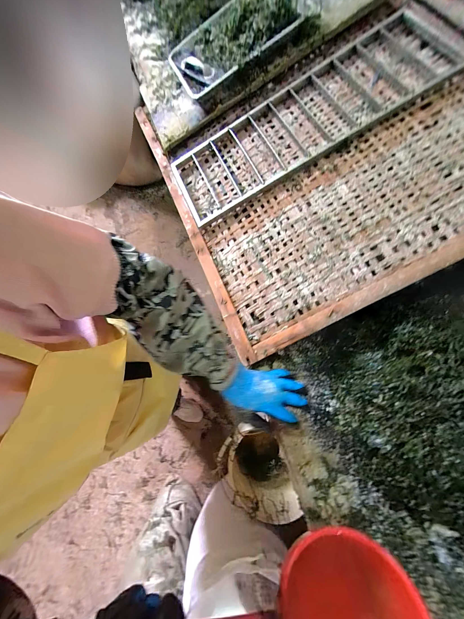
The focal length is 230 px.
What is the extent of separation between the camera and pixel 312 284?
20.24 inches

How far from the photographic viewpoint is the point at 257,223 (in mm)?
573

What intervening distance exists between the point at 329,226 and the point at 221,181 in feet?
1.096

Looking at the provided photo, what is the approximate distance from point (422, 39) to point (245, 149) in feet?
1.554

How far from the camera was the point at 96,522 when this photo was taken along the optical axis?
1.085 meters

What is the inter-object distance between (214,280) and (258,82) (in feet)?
1.891

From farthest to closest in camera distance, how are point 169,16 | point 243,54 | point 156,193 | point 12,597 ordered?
point 156,193
point 169,16
point 243,54
point 12,597

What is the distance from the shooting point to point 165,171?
27.65 inches

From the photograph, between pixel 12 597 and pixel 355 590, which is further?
pixel 355 590

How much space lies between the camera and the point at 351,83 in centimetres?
56.1

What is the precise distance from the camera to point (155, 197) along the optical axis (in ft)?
5.339

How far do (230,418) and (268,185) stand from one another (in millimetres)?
1091

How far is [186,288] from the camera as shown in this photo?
397 millimetres

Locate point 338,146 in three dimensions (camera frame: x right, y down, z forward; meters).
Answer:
(0.256, -0.391, 0.532)

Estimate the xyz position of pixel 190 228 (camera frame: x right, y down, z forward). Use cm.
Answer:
(-11.4, -22.7, 62.6)

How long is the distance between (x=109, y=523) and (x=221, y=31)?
1.939 meters

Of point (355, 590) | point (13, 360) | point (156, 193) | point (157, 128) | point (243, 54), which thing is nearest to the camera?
point (13, 360)

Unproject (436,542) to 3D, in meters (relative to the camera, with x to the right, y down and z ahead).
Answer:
(0.405, 0.460, 0.458)

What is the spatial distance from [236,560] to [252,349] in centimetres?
59.5

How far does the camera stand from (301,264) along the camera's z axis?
1.720ft

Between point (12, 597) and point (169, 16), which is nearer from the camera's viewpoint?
point (12, 597)

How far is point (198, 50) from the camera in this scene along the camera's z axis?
723mm
